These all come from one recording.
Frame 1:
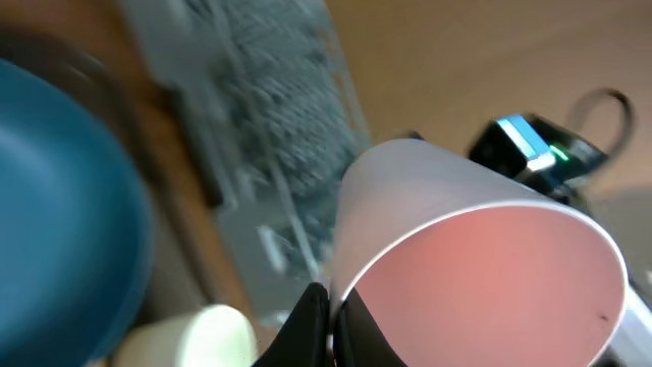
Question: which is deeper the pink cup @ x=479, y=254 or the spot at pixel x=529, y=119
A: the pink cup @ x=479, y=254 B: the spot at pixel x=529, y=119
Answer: B

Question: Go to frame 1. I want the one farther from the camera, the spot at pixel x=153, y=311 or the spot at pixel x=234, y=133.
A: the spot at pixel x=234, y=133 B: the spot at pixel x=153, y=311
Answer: A

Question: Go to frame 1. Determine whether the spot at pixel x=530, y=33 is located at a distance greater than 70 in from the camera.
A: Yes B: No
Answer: B

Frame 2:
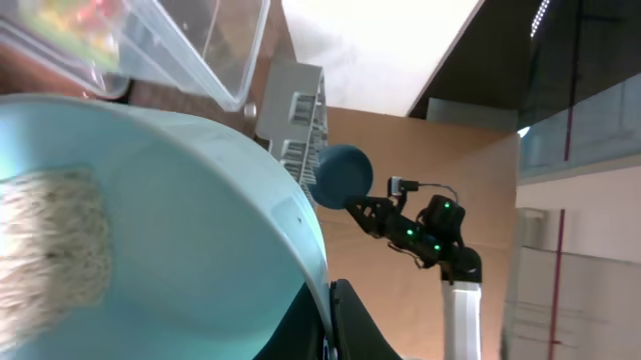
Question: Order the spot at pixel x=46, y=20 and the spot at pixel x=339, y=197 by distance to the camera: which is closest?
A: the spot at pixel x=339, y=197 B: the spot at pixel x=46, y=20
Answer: B

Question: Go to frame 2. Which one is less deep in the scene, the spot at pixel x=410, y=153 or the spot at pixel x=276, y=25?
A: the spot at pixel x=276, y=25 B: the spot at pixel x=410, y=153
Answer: A

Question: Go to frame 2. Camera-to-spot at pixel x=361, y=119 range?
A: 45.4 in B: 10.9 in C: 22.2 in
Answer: A

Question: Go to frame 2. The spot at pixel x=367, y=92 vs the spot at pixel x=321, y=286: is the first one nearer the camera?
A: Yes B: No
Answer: B

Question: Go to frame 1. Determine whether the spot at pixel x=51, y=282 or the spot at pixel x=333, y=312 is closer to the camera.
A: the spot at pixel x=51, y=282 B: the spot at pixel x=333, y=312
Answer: B

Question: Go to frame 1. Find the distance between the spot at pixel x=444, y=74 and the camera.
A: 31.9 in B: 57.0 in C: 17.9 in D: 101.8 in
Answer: A

